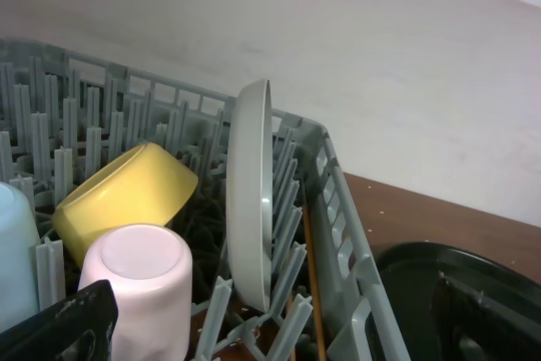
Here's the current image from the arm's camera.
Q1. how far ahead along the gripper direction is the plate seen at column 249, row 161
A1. 0.115 m.

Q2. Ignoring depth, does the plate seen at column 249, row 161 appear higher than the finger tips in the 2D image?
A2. Yes.

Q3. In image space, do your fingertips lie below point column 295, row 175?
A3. Yes.

